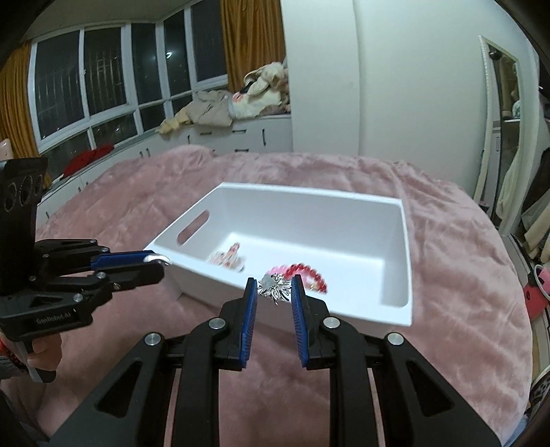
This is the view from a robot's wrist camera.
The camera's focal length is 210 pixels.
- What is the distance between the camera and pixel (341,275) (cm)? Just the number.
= 28
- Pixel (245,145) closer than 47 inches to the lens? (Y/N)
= N
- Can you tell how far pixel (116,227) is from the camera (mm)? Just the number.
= 398
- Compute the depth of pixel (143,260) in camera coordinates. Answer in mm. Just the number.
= 143
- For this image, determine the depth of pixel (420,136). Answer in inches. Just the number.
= 35
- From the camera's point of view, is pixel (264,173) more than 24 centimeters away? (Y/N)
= Y
